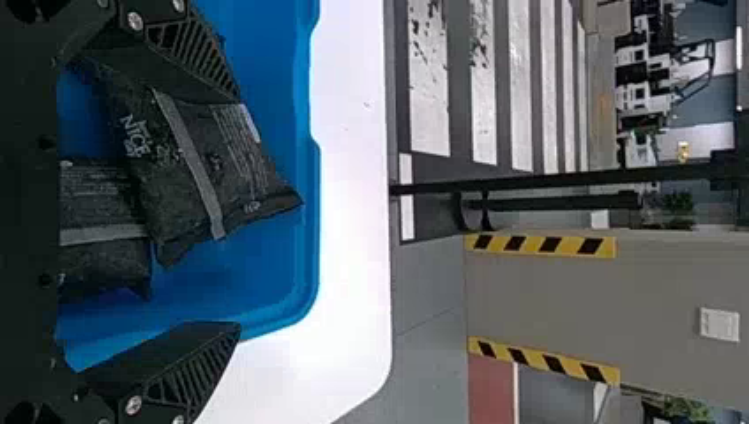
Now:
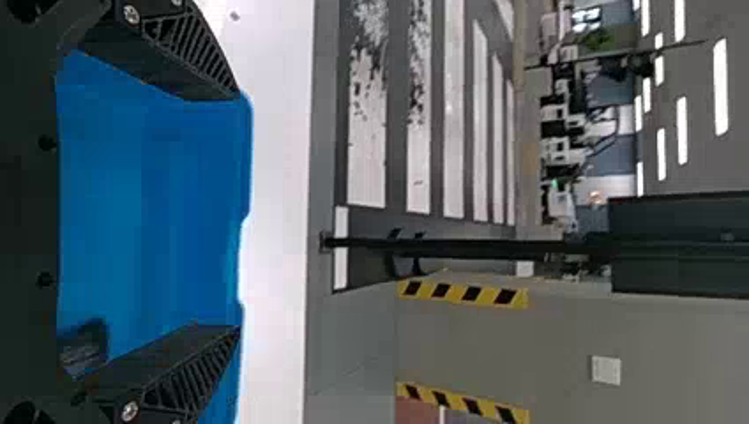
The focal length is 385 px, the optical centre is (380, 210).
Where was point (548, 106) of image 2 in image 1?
[624, 49]
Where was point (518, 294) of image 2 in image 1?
[605, 242]
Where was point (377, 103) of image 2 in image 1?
[437, 43]
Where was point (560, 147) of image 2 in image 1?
[640, 94]
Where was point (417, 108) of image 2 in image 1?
[480, 50]
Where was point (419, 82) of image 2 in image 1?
[482, 20]
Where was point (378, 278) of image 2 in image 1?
[446, 230]
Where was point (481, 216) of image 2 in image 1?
[552, 169]
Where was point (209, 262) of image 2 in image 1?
[271, 89]
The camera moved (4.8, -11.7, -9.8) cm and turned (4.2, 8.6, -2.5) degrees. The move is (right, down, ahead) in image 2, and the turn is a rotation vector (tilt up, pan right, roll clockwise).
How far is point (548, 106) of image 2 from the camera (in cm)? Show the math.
Same point in image 1: (624, 49)
Lens distortion: small
With the camera's turn undone = (624, 49) rotated by (-4.2, -8.6, 2.5) degrees = (550, 101)
Parallax in y = 101 - 106 = -5 px, too small to triangulate
Estimated depth: about 839.4 cm
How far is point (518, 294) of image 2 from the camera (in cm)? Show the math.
Same point in image 1: (605, 242)
Lens distortion: small
With the camera's turn undone = (605, 242) rotated by (-4.2, -8.6, 2.5) degrees = (533, 275)
Parallax in y = 275 - 294 = -19 px
Pixels from centre = 275 - 210 = 65 px
Depth = (focal length * move down - pixels from centre * move ahead) / parallax = (385 * (-11.7) - 65 * (-9.8)) / (-19) = (-4504.5 - (-637)) / (-19) = -3867.5 / (-19) = 203.6 cm
